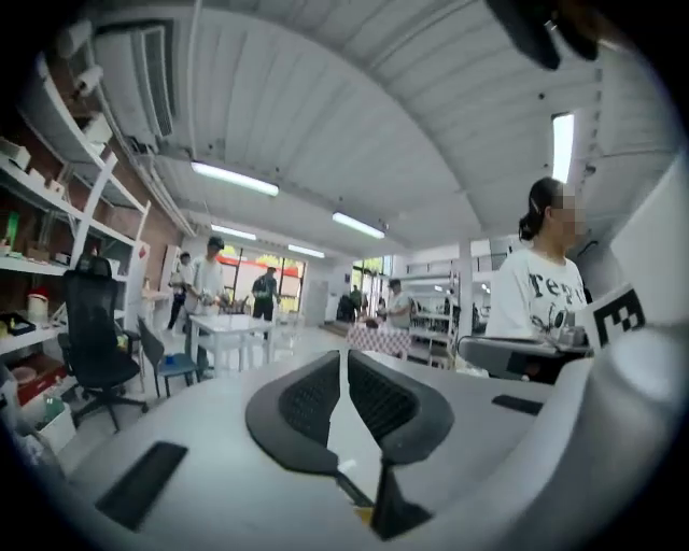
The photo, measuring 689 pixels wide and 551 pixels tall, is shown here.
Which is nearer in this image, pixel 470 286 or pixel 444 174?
pixel 444 174

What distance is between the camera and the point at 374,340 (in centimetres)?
227.0

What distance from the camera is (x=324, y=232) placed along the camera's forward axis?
4250mm

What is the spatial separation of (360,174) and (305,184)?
912 millimetres

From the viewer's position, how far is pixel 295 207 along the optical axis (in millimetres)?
3096

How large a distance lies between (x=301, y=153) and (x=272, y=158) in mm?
445

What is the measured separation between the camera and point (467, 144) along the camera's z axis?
4.057 feet

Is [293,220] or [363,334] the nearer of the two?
[363,334]

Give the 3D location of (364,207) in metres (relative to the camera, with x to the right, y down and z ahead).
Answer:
(0.416, -1.239, 2.933)

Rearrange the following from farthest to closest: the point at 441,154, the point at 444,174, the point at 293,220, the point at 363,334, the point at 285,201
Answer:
1. the point at 293,220
2. the point at 285,201
3. the point at 363,334
4. the point at 444,174
5. the point at 441,154

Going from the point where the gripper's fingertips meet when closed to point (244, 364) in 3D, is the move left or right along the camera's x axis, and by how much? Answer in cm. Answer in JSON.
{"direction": "left", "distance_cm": 150.7}

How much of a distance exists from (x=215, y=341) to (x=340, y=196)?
2.701 metres

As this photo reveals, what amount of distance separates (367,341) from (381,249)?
317.0cm

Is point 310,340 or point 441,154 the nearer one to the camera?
point 441,154

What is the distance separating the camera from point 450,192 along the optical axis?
208.2 centimetres

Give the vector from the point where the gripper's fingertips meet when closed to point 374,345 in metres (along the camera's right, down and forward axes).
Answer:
(0.458, 1.038, 2.133)

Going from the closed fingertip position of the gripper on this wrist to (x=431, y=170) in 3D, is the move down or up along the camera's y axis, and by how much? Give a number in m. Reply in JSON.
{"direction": "up", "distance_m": 1.403}

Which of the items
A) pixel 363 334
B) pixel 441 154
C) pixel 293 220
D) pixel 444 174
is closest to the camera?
pixel 441 154

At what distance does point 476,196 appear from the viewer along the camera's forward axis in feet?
6.580

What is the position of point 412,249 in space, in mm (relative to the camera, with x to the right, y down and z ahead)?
(1899, -626, 4141)

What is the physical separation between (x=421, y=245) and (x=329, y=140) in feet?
11.308

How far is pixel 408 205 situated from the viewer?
265.6cm

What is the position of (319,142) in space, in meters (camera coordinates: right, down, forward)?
(-0.275, -1.540, 1.608)

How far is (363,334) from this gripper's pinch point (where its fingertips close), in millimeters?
2569

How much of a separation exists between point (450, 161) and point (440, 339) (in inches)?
108.75

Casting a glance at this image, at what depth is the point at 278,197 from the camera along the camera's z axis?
9.111 ft

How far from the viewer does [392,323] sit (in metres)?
2.757
